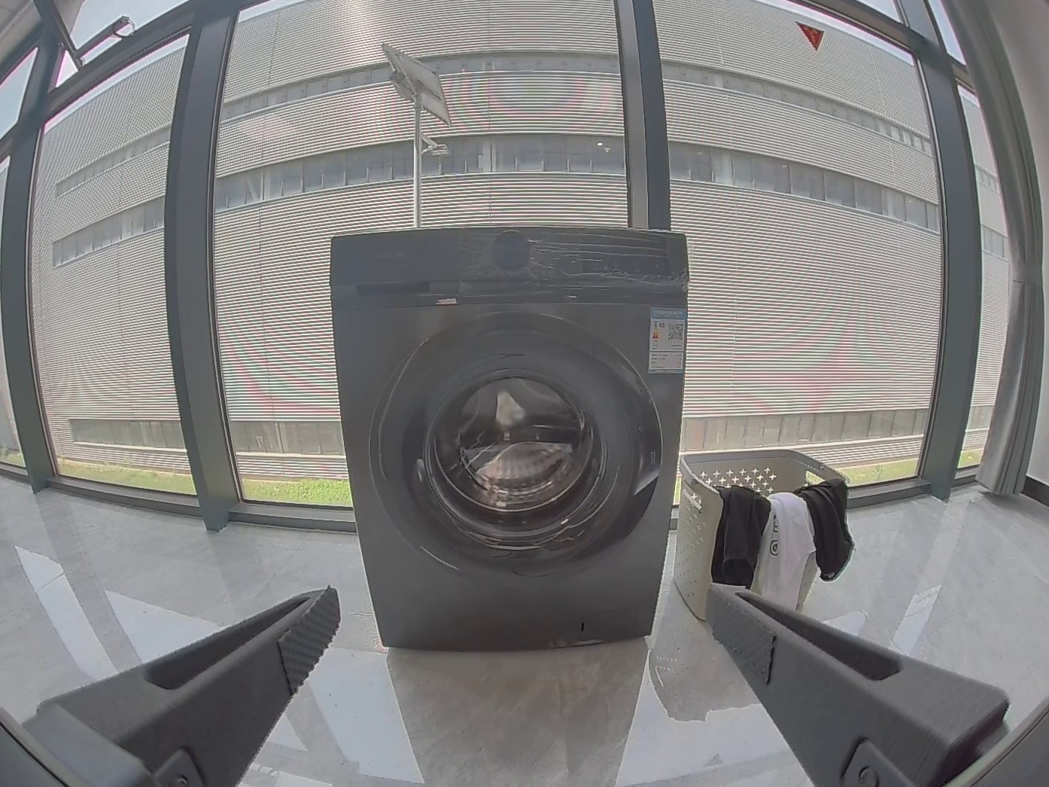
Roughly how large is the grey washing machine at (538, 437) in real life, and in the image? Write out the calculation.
True span ≈ 58.7 cm
Endpoints: (343, 440), (678, 436)
Apparent span = sqrt((678 - 343)^2 + (440 - 436)^2) = 335 px
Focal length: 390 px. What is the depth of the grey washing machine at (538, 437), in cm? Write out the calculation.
Depth = focal length * true span / apparent span = 390 * 58.7 / 335 = 68.3 cm
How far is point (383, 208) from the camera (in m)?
1.110
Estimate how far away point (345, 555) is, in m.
1.108
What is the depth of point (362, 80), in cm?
101.3
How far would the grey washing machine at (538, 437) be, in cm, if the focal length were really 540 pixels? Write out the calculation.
Depth = focal length * true span / apparent span = 540 * 58.7 / 335 = 94.6 cm
